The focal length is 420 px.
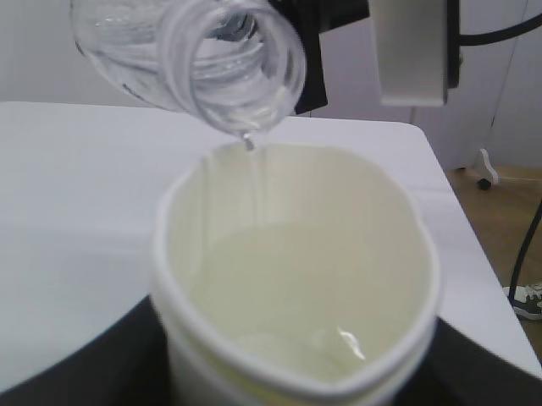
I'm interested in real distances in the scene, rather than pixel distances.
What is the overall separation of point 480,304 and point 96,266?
0.852 feet

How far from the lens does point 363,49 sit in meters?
1.432

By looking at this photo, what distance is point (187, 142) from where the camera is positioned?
0.483 m

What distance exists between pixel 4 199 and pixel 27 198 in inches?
0.75

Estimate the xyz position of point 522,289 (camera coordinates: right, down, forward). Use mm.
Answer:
(728, 291, 1215)

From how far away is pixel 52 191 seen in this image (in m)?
0.384

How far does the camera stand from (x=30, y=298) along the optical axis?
26.9 cm

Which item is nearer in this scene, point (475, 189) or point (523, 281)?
point (523, 281)

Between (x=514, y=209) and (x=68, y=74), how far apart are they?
5.184 ft

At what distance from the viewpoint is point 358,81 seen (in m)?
1.487

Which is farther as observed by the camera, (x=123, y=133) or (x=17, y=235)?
(x=123, y=133)

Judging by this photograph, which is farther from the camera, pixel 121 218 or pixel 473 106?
pixel 473 106

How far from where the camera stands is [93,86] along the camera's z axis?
69.9 centimetres

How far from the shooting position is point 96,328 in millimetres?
248

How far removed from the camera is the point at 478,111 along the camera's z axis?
162.5 cm

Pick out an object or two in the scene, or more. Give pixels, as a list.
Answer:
- water [279, 296]

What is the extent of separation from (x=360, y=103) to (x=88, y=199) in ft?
4.253

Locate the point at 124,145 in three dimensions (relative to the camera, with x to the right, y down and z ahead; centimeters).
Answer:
(-16.5, -4.9, 47.4)
